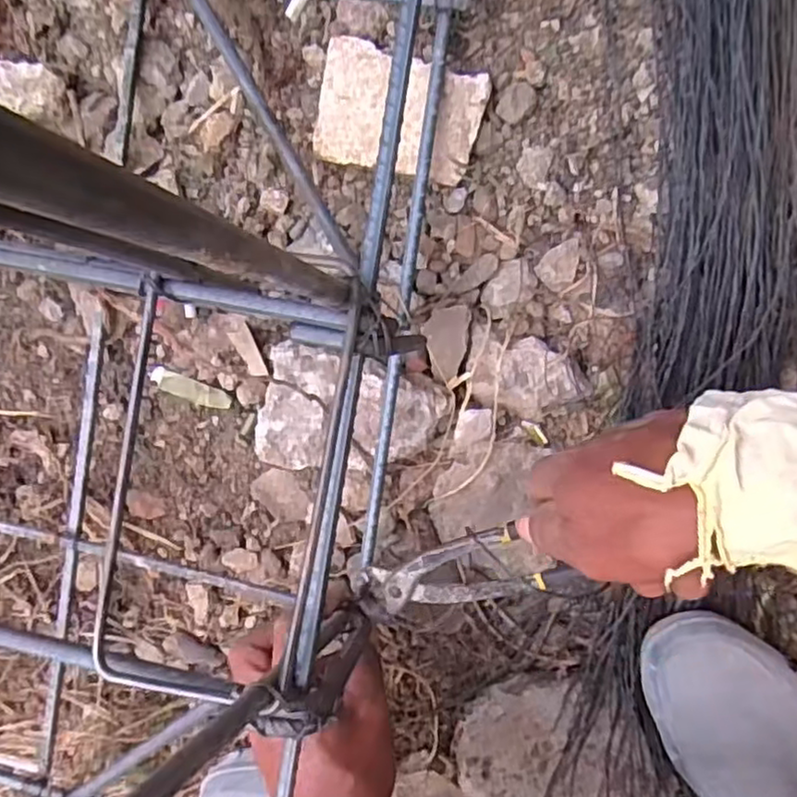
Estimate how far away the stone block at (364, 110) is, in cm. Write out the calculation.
Opposite edges: (319, 95), (479, 127)
True size: about 10.6 cm
Size in pixels = sqrt((479 - 319)^2 + (127 - 95)^2) = 163 px
Focal length: about 680 px
Distance = focal length * true size / size in pixels = 680 * 10.6 / 163 = 44.2 cm
